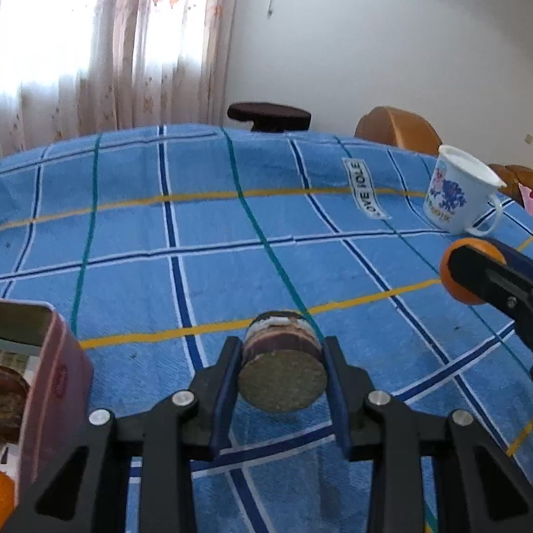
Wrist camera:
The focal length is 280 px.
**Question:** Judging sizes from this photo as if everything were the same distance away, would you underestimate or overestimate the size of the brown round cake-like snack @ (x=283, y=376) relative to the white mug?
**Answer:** Overestimate

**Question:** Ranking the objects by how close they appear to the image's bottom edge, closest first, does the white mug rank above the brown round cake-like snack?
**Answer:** No

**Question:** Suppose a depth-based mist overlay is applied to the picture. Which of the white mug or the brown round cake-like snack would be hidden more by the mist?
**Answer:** The white mug

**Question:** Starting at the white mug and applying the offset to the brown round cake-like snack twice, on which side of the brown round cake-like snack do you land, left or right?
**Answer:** Left

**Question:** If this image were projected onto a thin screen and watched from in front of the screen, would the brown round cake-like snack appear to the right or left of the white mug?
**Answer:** Left

